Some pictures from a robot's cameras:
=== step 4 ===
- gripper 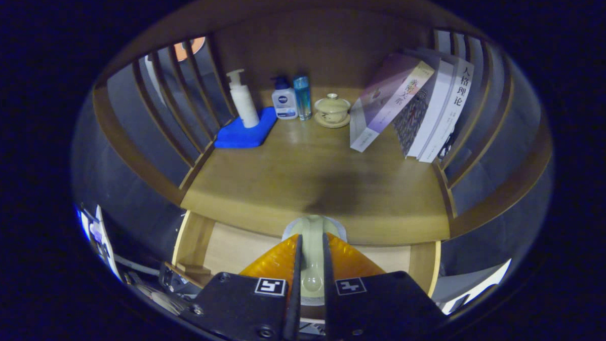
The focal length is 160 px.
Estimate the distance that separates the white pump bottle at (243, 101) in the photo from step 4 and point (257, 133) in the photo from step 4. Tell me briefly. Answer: approx 0.100 meters
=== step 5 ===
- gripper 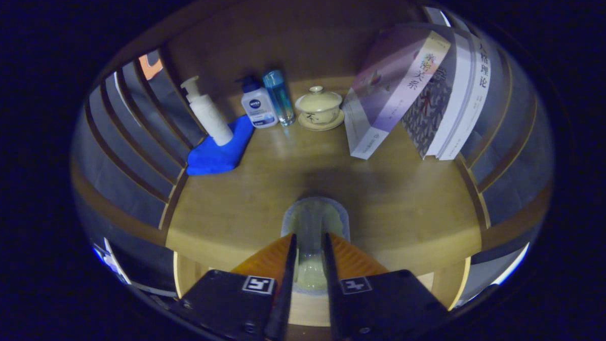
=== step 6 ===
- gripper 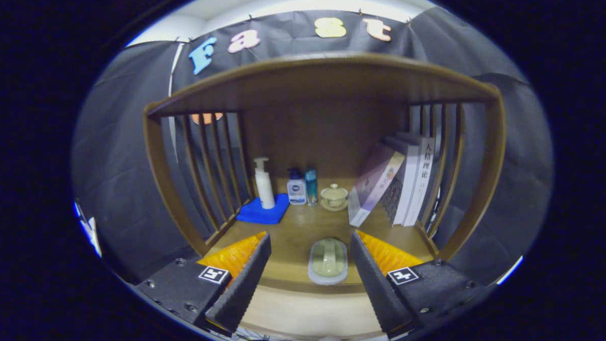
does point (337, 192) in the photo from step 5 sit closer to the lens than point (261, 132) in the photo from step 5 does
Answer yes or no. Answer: yes
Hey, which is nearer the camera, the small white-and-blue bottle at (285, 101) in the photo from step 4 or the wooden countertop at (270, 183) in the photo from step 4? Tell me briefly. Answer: The wooden countertop, I think.
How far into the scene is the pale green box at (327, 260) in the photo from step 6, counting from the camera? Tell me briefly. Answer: 0.232 meters from the camera.
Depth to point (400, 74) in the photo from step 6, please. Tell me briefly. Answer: 0.146 meters or so.
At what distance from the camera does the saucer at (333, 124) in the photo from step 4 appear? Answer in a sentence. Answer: It's roughly 0.361 meters from the lens.
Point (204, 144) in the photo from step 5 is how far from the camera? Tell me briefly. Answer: Somewhere near 0.313 meters.
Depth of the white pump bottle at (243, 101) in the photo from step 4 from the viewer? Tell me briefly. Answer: Somewhere near 0.336 meters.
